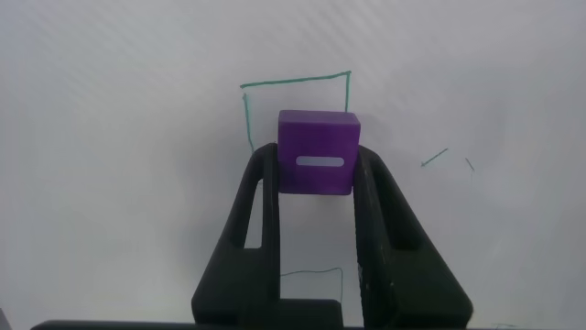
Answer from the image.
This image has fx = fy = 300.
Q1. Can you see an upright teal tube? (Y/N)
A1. N

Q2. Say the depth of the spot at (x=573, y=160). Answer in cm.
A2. 14.6 cm

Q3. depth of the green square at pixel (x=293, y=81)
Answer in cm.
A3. 12.6 cm

